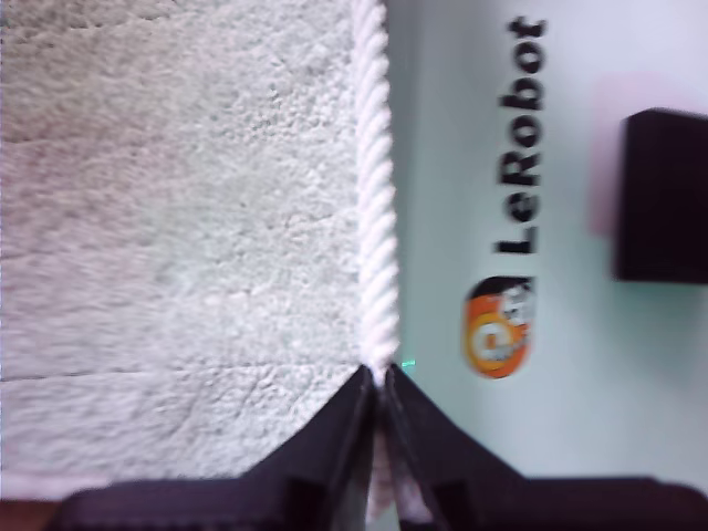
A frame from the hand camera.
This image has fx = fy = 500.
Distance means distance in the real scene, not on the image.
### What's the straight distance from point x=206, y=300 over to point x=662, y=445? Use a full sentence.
The 3D distance between point x=206, y=300 and point x=662, y=445 comes to 24.1 centimetres.

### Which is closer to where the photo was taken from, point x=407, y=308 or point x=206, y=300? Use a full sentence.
Comparing how far point x=407, y=308 and point x=206, y=300 are from the camera, the nearer is point x=206, y=300.

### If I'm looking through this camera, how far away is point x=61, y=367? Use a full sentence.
As far as I can tell, point x=61, y=367 is 18.0 centimetres from the camera.

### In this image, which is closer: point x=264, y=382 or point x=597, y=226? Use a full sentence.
Weighing point x=264, y=382 against point x=597, y=226 for camera distance, the nearer is point x=264, y=382.

